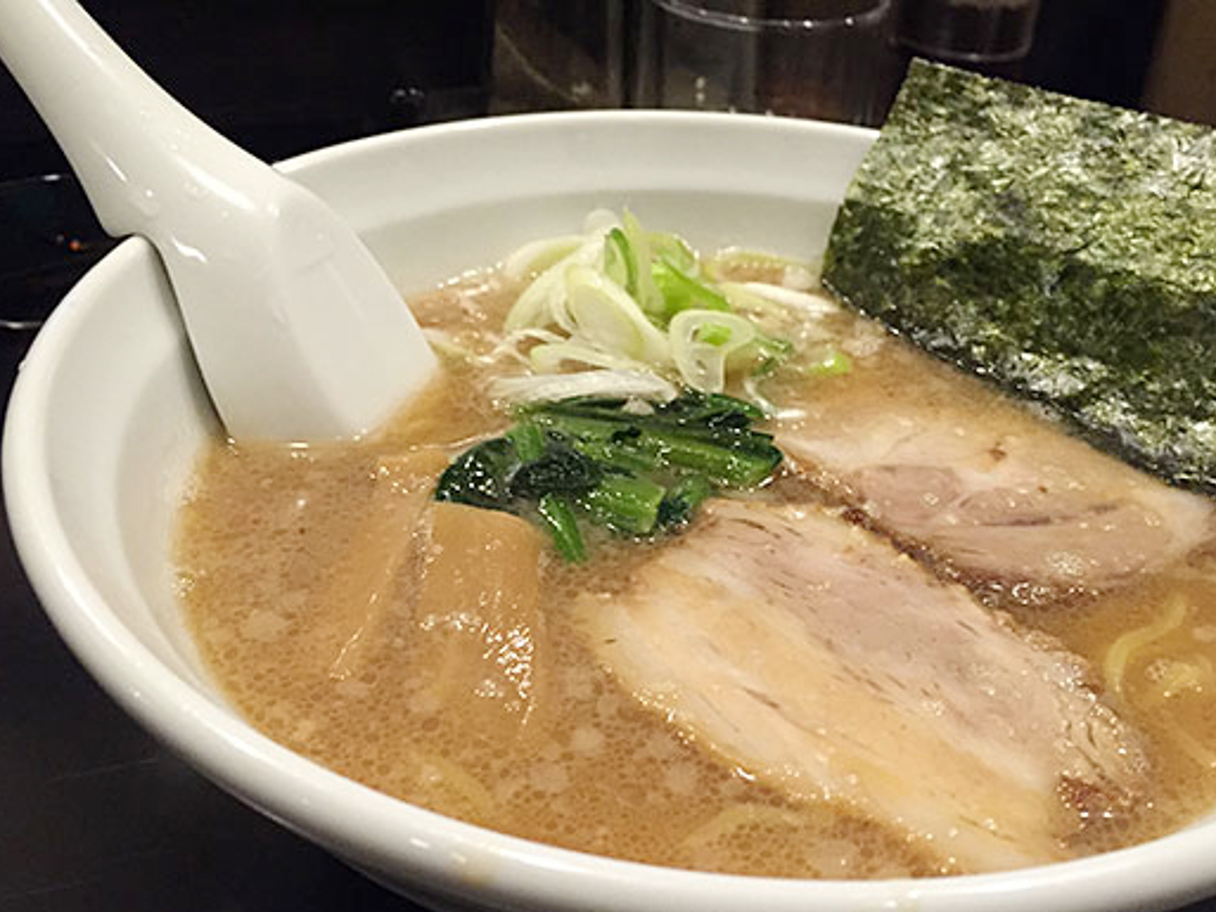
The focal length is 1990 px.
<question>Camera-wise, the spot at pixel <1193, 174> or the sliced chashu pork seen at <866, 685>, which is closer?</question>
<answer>sliced chashu pork seen at <866, 685></answer>
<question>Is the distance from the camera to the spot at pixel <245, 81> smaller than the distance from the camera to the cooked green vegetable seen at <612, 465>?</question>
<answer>nope</answer>
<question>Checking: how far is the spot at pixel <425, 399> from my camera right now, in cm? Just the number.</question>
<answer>34.8</answer>
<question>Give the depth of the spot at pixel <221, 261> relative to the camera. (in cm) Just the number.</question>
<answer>31.6</answer>
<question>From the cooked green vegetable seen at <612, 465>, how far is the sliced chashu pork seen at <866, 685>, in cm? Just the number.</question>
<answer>6.5</answer>
